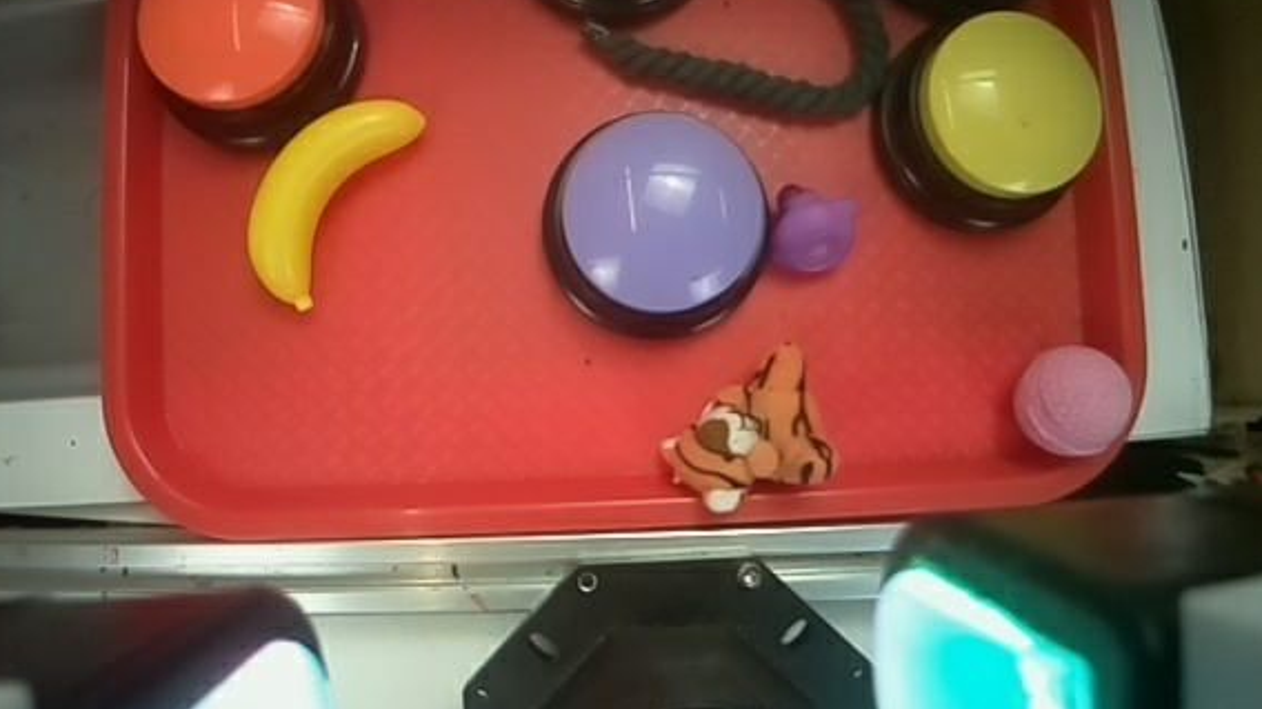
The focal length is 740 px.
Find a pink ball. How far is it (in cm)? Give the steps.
Position in the image: (1074, 403)
Edges: (1014, 401), (1132, 401)
Apparent size = 1132 - 1014 = 118 px
Actual size ~ 4.1 cm
Distance from the camera = focal length * actual size / apparent size = 740 * 4.1 / 118 = 25.7 cm
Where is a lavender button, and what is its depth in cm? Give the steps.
Position in the image: (660, 221)
Edges: (543, 225), (769, 225)
Apparent size = 769 - 543 = 226 px
Actual size ~ 8.0 cm
Distance from the camera = focal length * actual size / apparent size = 740 * 8.0 / 226 = 26.2 cm
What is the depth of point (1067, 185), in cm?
26.9
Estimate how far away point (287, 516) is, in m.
0.27
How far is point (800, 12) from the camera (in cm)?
29.1
